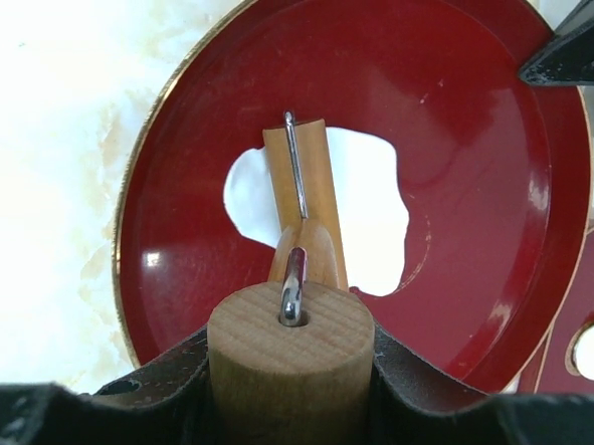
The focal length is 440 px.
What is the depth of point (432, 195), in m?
0.27
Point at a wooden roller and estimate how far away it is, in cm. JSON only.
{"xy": [288, 372], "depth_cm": 7.8}
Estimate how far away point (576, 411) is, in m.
0.03
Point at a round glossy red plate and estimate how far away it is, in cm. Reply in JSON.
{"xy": [398, 67], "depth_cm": 23.6}
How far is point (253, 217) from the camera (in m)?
0.23
